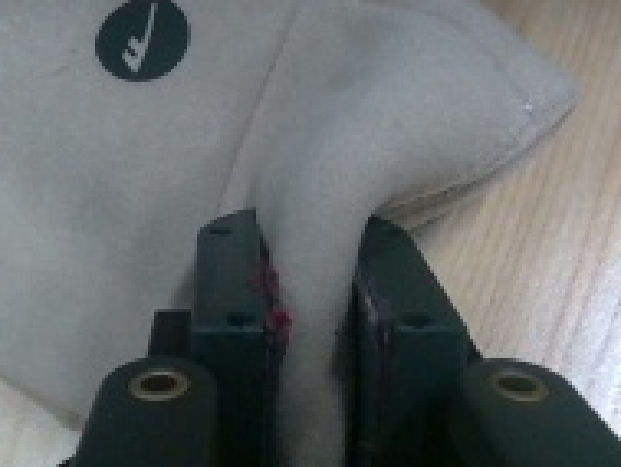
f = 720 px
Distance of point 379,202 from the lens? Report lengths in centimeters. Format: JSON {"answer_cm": 10.2}
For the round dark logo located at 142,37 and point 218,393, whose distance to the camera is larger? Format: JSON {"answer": "round dark logo located at 142,37"}
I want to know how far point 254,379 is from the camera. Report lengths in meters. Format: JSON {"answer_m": 0.077}
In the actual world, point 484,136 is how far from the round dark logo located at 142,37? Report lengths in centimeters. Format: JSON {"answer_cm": 7.2}
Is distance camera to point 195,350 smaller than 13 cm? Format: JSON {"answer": true}
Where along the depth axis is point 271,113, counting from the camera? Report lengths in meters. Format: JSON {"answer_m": 0.125}
